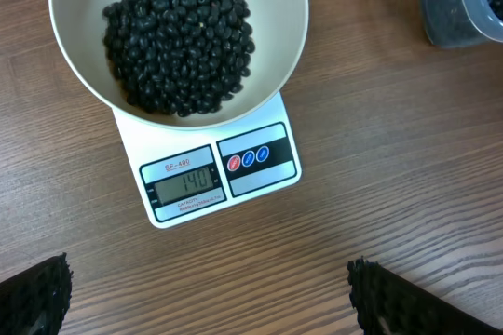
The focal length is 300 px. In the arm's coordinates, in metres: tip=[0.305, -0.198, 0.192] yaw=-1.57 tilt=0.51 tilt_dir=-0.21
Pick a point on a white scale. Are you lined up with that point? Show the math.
White scale: pixel (203, 170)
Spot straight below the gripper: (193, 211)
Offset right in the picture ≈ 0.009 m
Offset up in the picture ≈ 0.039 m
Picture right, in the arm's axes = (cos(yaw), sin(yaw)) = (cos(-1.57), sin(-1.57)) = (0.001, -1.000)
Picture up, in the arm's axes = (-sin(yaw), cos(yaw)) = (1.000, 0.001)
Move = offset right × picture right + offset up × picture up = 0.009 × (0.001, -1.000) + 0.039 × (1.000, 0.001) = (0.039, -0.009) m
New position = tip + move = (0.305, -0.198) + (0.039, -0.009) = (0.344, -0.207) m
Distance to move = √(0.039² + (-0.009)²) = 0.040 m
Lined up (within 0.02 m)? 0.040 ≥ 0.02, so no
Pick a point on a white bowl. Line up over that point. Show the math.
White bowl: pixel (278, 20)
Spot straight below the gripper: (193, 211)
Offset right in the picture ≈ 0.062 m
Offset up in the picture ≈ 0.156 m
Picture right, in the arm's axes = (cos(yaw), sin(yaw)) = (cos(-1.57), sin(-1.57)) = (0.001, -1.000)
Picture up, in the arm's axes = (-sin(yaw), cos(yaw)) = (1.000, 0.001)
Move = offset right × picture right + offset up × picture up = 0.062 × (0.001, -1.000) + 0.156 × (1.000, 0.001) = (0.156, -0.062) m
New position = tip + move = (0.305, -0.198) + (0.156, -0.062) = (0.461, -0.260) m
Distance to move = √(0.156² + (-0.062)²) = 0.168 m
Lined up already (within 0.02 m)? 0.168 ≥ 0.02, so no
